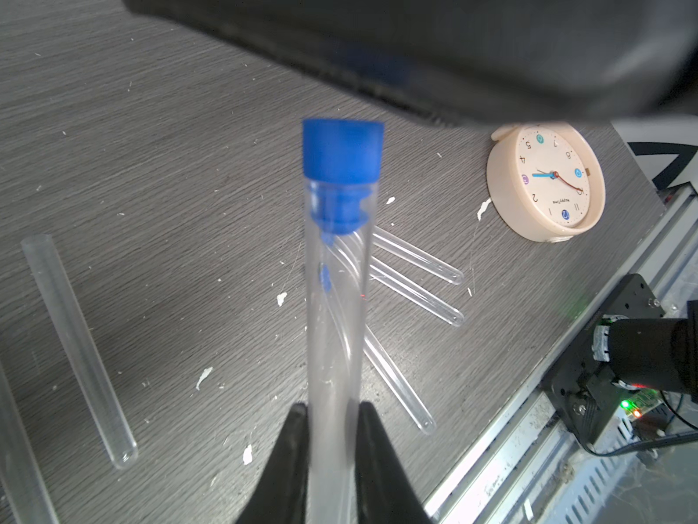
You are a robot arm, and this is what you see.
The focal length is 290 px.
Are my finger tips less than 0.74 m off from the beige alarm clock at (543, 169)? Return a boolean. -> True
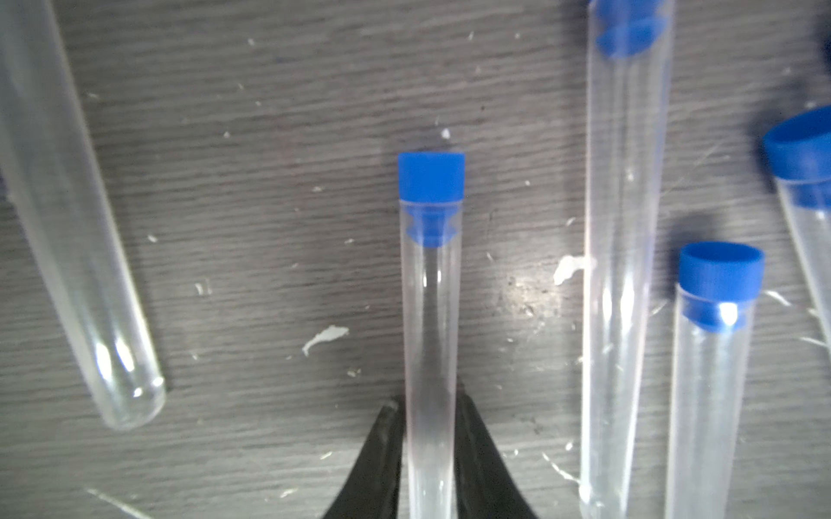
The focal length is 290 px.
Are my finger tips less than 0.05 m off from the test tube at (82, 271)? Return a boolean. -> False
